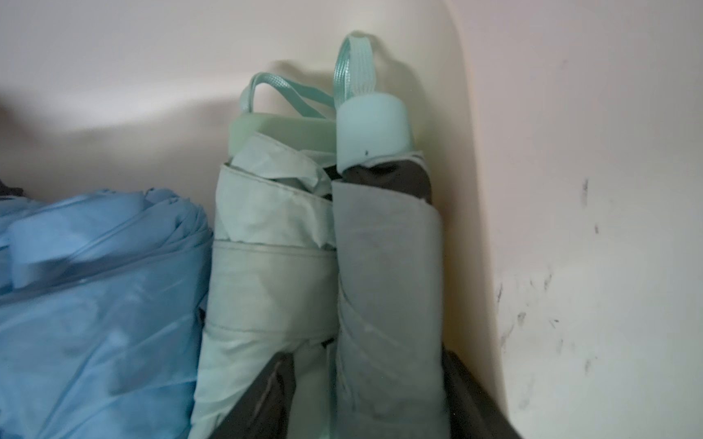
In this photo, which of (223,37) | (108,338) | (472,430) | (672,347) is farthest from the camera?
(672,347)

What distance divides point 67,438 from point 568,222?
0.22m

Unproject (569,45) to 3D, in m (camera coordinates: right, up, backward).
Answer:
(0.127, 0.094, -0.151)

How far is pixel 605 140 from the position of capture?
0.15 metres

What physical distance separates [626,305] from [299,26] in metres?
0.21

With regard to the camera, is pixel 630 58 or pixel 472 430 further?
pixel 630 58

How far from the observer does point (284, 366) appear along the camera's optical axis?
91mm

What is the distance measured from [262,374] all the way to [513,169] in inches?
5.93

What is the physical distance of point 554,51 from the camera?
152 mm

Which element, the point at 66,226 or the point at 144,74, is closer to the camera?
the point at 66,226

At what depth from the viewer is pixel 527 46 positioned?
0.501ft

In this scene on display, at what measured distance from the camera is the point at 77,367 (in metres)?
0.08

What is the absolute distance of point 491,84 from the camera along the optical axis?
0.15 metres

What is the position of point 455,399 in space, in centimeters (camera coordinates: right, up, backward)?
(2.7, -4.4, -7.3)

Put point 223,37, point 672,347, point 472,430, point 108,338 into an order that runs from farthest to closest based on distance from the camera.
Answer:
point 672,347, point 223,37, point 108,338, point 472,430

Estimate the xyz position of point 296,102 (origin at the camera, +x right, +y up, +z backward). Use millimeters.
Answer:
(-27, 54, -135)

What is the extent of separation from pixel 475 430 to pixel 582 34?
20.0 cm

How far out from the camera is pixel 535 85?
0.496 feet

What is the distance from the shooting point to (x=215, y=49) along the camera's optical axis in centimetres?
12.5

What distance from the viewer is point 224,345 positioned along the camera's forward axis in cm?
9.7

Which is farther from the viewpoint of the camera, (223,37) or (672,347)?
(672,347)

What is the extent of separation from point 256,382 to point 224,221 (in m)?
0.05

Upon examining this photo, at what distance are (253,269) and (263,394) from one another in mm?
37
